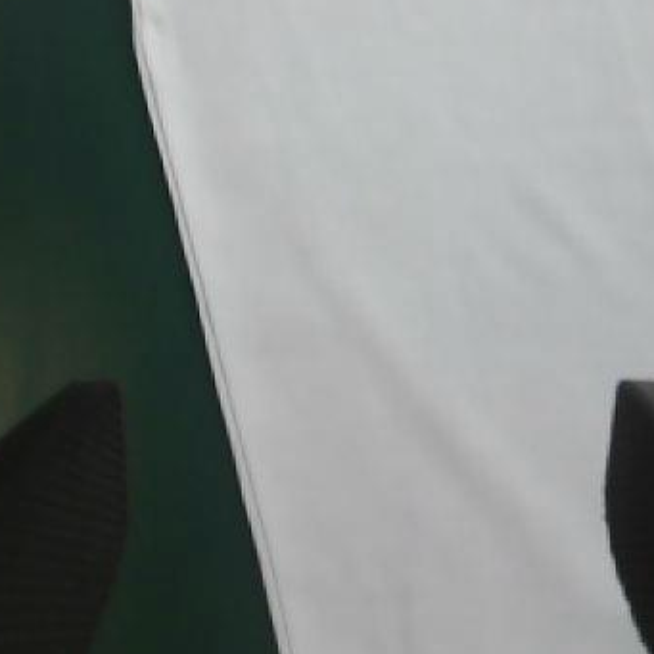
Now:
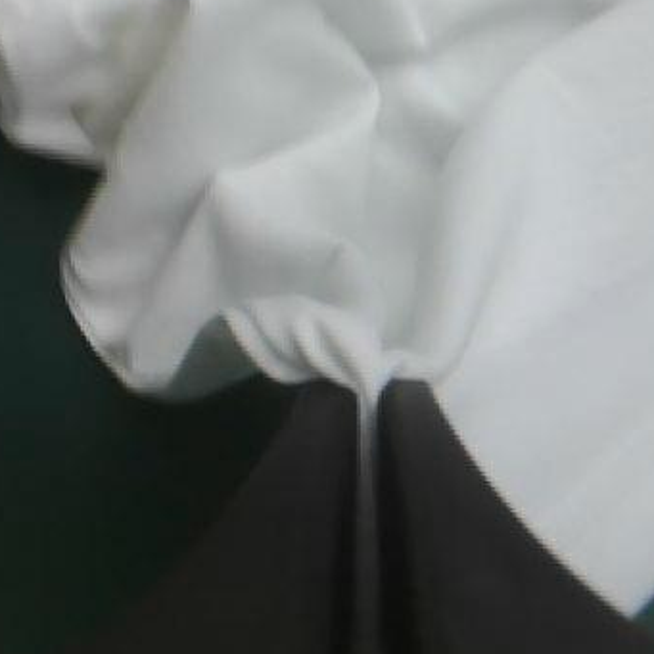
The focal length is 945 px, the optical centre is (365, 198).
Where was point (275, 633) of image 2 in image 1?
on the gripper
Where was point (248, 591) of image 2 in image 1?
on the gripper
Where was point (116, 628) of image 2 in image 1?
on the gripper
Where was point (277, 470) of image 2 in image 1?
on the gripper
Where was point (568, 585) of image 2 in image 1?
on the gripper
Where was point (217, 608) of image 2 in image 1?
on the gripper
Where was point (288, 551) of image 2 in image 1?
on the gripper
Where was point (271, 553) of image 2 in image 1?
on the gripper
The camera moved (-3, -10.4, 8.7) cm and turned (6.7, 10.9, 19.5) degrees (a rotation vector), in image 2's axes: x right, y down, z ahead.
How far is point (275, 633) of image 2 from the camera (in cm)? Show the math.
Same point in image 1: it moves with the camera, so can't triangulate
Depth by eye ≈ 6.6 cm
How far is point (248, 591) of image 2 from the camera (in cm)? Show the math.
Same point in image 1: it moves with the camera, so can't triangulate
Depth by eye ≈ 7.2 cm
